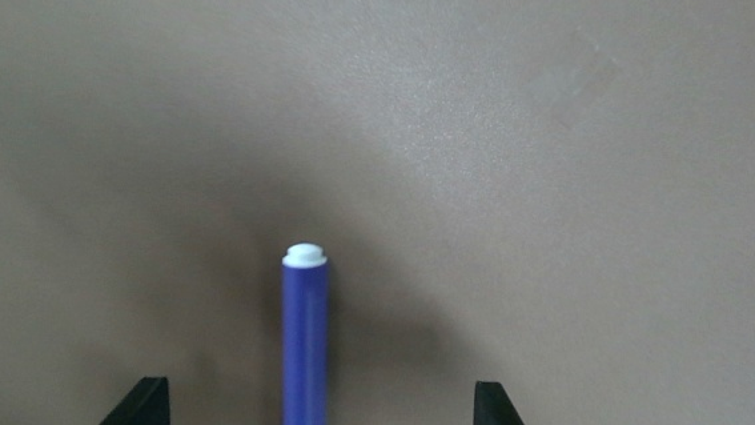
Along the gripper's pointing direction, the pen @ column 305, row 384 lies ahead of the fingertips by 8 mm.
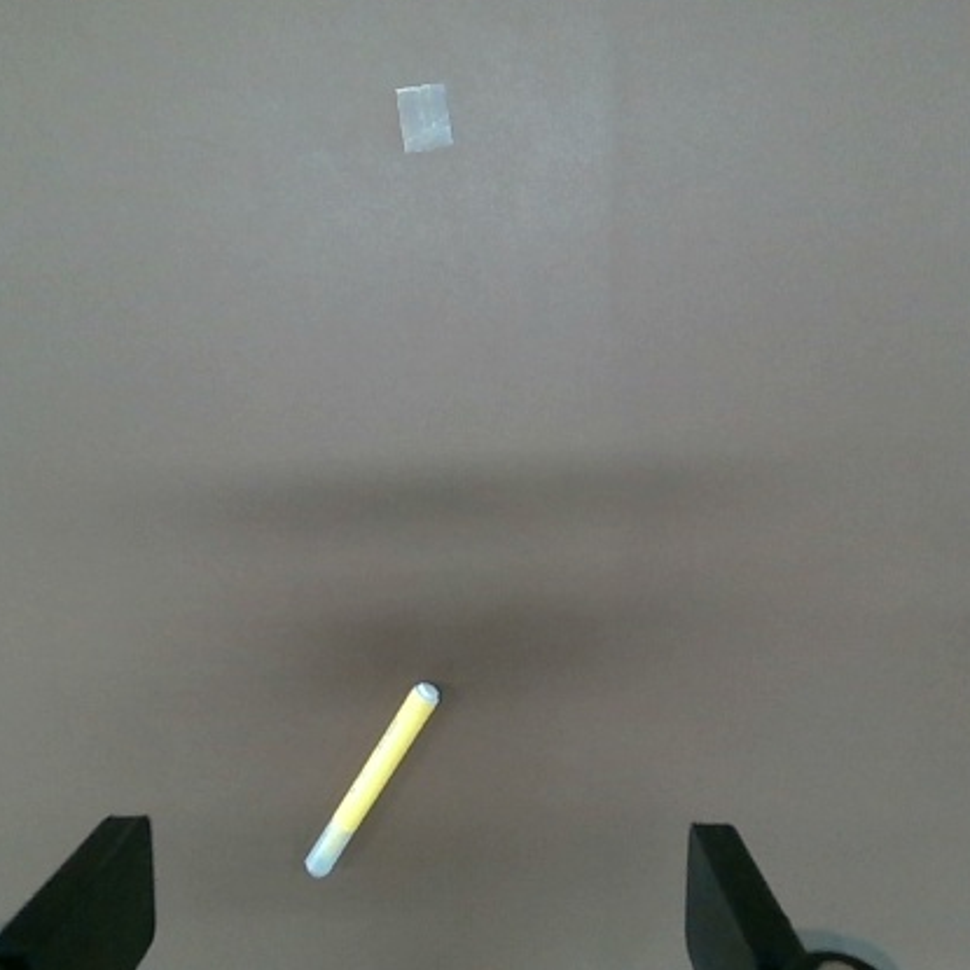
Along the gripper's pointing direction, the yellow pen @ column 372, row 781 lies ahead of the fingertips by 332 mm.
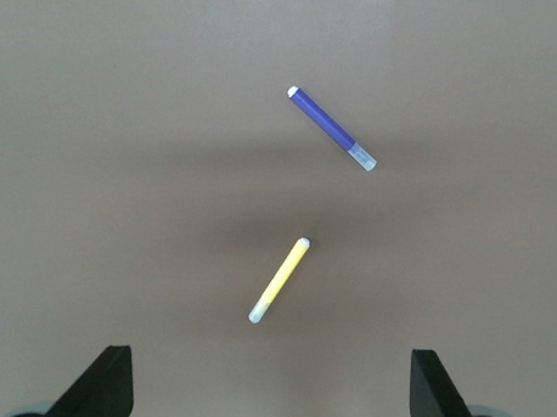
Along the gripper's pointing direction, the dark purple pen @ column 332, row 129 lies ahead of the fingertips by 387 mm.
